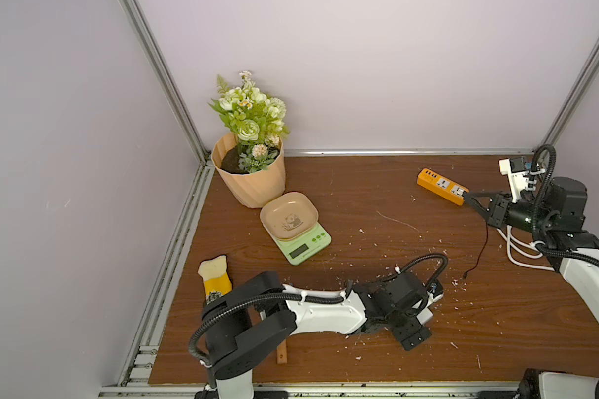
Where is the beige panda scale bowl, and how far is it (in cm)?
(289, 215), 102.9 cm
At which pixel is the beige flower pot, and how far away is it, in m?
(266, 187), 0.992 m
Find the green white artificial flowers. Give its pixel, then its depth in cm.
(257, 120), 94.0 cm
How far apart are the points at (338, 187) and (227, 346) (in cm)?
73.0
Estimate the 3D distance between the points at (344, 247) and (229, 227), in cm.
34.5
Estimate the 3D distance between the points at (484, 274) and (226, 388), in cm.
68.2
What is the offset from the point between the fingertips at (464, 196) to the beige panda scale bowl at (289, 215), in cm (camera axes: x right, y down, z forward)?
-43.1, 6.1, 23.6
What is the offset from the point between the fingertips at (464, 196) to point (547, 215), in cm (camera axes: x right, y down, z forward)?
9.8, 2.9, -15.5
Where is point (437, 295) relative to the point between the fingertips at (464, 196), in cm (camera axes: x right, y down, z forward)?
-6.5, 21.5, -2.0
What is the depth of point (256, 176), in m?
0.946
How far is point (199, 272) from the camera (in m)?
0.940
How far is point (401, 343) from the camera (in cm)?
77.6
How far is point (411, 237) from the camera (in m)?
1.027
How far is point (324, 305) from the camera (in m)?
0.548
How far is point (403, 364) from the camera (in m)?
0.810
